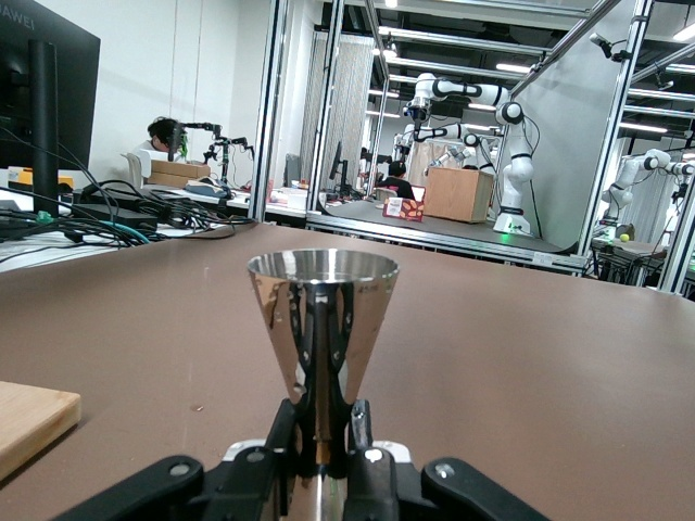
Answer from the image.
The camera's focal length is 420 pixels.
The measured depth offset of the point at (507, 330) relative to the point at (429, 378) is 7.5 in.
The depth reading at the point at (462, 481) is 4.1 in.
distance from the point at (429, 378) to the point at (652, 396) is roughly 9.5 in
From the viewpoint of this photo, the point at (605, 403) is 15.8 in away.
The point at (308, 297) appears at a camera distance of 4.3 in.
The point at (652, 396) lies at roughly 17.0 in from the camera.
